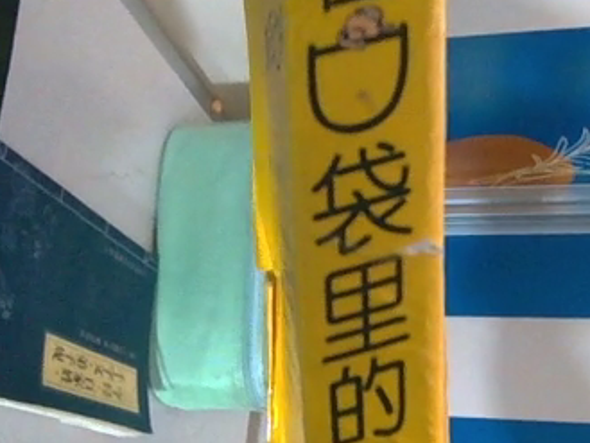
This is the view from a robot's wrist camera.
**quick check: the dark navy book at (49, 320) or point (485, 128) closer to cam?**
The dark navy book at (49, 320) is closest.

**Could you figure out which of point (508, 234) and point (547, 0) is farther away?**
Point (508, 234) sits farther back.

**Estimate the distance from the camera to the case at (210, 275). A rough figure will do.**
I'd say 0.52 metres.

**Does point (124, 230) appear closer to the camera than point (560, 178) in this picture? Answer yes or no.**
yes

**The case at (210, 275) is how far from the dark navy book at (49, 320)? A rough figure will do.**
0.13 metres

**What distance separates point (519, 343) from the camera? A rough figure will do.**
That's 0.73 metres.

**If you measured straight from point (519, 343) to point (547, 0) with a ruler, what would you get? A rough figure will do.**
Roughly 0.37 metres in a straight line.

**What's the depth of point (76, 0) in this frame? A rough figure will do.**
0.48 metres from the camera.

